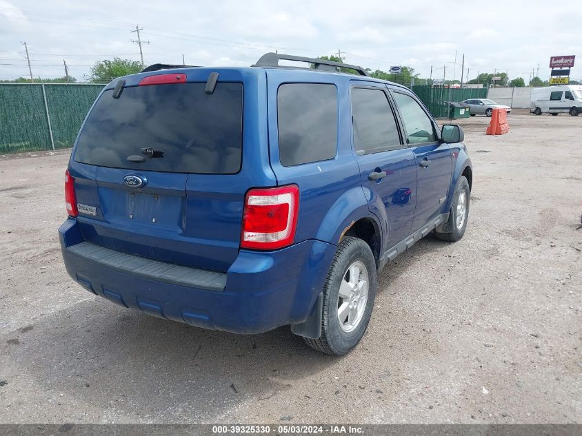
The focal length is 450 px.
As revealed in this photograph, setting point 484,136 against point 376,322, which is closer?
point 376,322

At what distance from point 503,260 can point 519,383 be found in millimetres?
2320

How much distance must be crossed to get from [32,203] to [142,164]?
6.37 meters

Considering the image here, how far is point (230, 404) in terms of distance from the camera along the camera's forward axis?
268 cm

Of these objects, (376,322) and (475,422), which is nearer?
(475,422)

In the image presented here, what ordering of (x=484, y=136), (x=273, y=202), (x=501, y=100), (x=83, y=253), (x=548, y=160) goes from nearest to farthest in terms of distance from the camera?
(x=273, y=202) → (x=83, y=253) → (x=548, y=160) → (x=484, y=136) → (x=501, y=100)

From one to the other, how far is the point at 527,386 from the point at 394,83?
2.74 meters

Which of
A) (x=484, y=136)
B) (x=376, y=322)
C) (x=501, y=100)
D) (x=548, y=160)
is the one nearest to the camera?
(x=376, y=322)

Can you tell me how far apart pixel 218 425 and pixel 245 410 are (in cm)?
18

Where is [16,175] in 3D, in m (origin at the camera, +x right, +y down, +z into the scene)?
(-6.77, -1.04, 11.12)

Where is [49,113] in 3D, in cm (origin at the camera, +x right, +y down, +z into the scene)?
(-860, -373, 1602)

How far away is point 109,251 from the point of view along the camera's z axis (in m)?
3.00

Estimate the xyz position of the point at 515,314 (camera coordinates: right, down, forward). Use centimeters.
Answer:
(184, 79, 368)

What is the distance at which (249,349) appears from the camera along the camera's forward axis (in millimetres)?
3258

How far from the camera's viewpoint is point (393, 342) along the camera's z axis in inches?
130

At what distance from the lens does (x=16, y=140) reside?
1528 cm

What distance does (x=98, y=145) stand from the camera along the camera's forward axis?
3.02 meters

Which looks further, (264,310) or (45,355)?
(45,355)

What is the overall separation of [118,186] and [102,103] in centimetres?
71

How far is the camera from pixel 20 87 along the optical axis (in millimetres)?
15054

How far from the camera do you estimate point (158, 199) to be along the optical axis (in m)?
2.67

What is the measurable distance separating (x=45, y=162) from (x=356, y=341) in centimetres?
1339

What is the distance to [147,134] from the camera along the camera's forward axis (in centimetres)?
274
